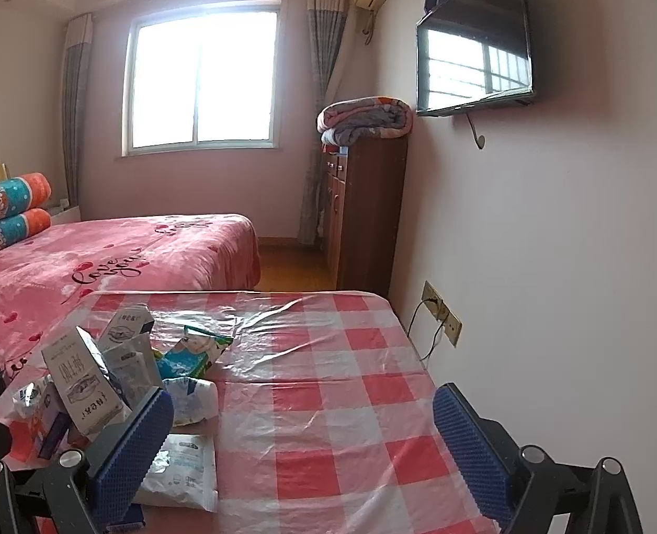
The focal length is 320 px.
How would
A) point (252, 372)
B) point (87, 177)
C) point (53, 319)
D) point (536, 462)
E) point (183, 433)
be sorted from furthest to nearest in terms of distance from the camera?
1. point (87, 177)
2. point (53, 319)
3. point (252, 372)
4. point (183, 433)
5. point (536, 462)

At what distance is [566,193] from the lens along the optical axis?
53.5 centimetres

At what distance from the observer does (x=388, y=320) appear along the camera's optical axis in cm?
53.6

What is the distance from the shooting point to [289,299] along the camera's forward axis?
569 mm

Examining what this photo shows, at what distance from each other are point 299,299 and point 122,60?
3.066 metres

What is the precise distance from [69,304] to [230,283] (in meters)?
0.687

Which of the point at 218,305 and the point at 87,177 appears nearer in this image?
the point at 218,305

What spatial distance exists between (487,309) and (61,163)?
344.4cm

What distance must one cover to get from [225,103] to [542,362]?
2799 millimetres

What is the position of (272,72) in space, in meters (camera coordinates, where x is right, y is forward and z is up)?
(-0.432, 2.313, 1.633)

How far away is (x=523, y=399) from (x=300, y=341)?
59.2 cm

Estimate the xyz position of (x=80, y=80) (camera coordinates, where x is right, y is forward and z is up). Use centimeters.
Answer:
(-221.6, 193.5, 182.5)

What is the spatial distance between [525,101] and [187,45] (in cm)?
281.2

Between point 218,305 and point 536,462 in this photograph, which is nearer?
point 536,462

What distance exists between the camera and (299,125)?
8.135 feet

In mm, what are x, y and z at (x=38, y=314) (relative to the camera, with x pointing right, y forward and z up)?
(-789, 610, -105)

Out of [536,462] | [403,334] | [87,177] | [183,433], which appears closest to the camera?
[536,462]

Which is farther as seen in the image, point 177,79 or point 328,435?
point 177,79

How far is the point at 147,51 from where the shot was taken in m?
2.128

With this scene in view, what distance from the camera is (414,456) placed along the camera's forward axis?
0.922 feet

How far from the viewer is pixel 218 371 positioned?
38.0 centimetres

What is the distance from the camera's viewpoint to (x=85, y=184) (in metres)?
2.361

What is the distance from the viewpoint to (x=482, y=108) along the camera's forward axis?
0.836 meters
